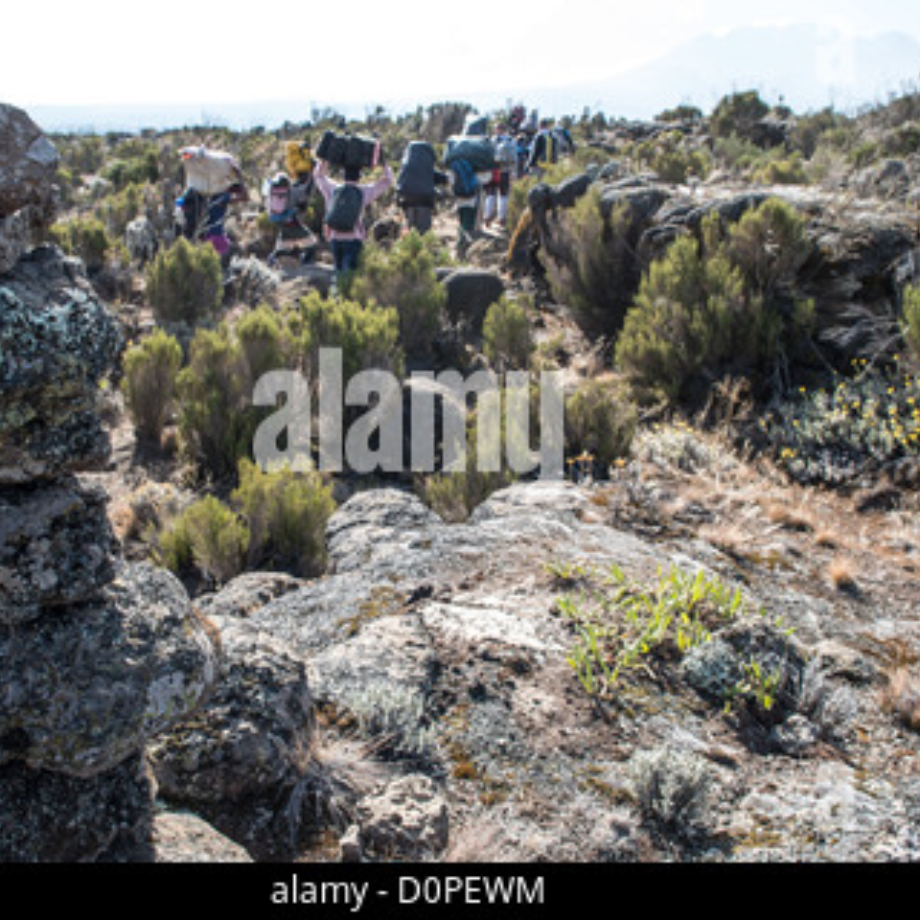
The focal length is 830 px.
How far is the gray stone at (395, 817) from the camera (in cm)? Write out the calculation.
Edge pixels: (340, 837), (449, 837)
Physical size ≈ 29.4 cm
Apparent size = 449 - 340 = 109 px
Distance = focal length × physical size / apparent size = 830 × 29.4 / 109 = 223.9 cm
